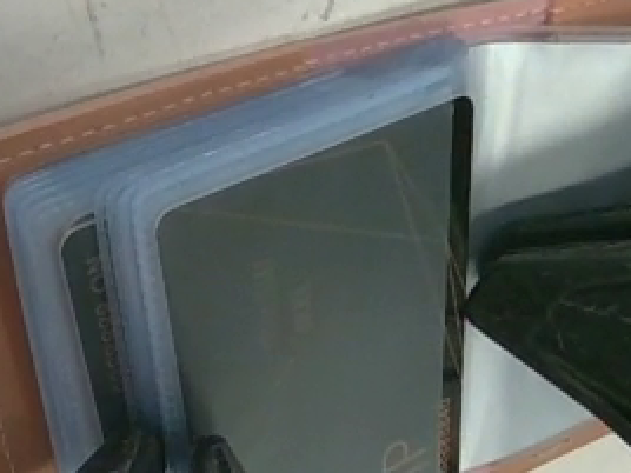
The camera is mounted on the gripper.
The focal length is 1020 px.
Question: I'm trying to figure out if the surface at (542,5) or the surface at (52,1) is closer to the camera. Which?
Answer: the surface at (52,1)

Question: From this vantage point, how far off is the surface at (78,172)?
Answer: about 13.1 centimeters

Question: distance camera the surface at (177,97)
Answer: about 14.1 centimeters

